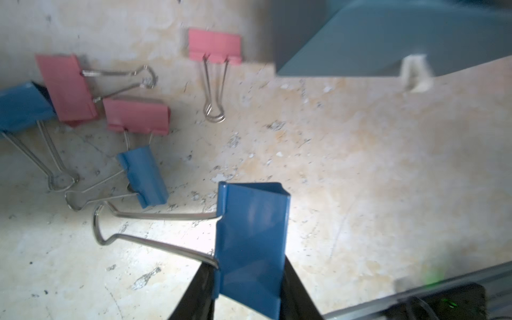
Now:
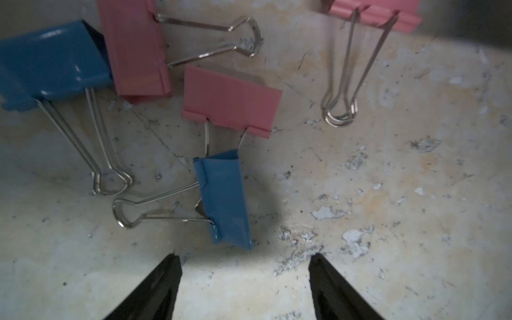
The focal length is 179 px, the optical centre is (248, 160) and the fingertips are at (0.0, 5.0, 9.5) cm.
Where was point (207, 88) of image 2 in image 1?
[120, 110]
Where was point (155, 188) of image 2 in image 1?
[96, 180]
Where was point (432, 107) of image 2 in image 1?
[274, 103]
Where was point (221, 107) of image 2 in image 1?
[132, 120]
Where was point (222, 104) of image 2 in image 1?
[132, 118]
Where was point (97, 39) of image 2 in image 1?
[42, 90]
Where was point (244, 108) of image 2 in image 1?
[147, 118]
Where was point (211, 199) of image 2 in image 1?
[134, 177]
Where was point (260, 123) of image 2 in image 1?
[161, 126]
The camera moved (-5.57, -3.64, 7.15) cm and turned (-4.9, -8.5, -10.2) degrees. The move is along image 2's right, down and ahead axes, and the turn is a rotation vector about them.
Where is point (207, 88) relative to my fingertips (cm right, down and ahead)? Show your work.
In image 1: (120, 110)
Lens distortion: small
Without the rotation = (120, 110) rotated by (4.9, 8.5, 10.2) degrees = (164, 79)
Disparity in x = 164 - 207 = -43 px
Pixels from centre = 164 - 248 = -84 px
Depth = (focal length · move right - pixels from centre · move ahead) / disparity = (179 · (-5.57) - (-84) · 7.15) / (-43) = (-997.03 - (-600.6)) / (-43) = -396.43 / (-43) = 9.2 cm
Right of the camera ≈ -2.1 cm
Down from the camera ≈ -3.5 cm
From the fingertips = (right, down, depth) - fingertips = (-2.1, -3.5, 9.2) - (0.0, 5.0, 9.5) = (-2.1, -8.5, -0.3) cm
Would closing now pinch that exact spot? no
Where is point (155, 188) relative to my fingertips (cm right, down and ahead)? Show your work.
In image 1: (96, 180)
Lens distortion: small
Without the rotation = (96, 180) rotated by (4.9, 8.5, 10.2) degrees = (137, 141)
Disparity in y = 141 - 188 = -47 px
Pixels from centre = 141 - 160 = -19 px
Depth = (focal length · move down - pixels from centre · move ahead) / disparity = (179 · (-3.64) - (-19) · 7.15) / (-47) = (-651.56 - (-135.85)) / (-47) = -515.71 / (-47) = 11.0 cm
Right of the camera = (x - centre x) · depth / focal length = (155 - 248) · 11.0 / 179 = -5.7 cm
Down from the camera = (y - centre y) · depth / focal length = (188 - 160) · 11.0 / 179 = 1.7 cm
From the fingertips = (right, down, depth) - fingertips = (-5.7, 1.7, 11.0) - (0.0, 5.0, 9.5) = (-5.7, -3.3, 1.5) cm
Would closing now pinch that exact spot? no
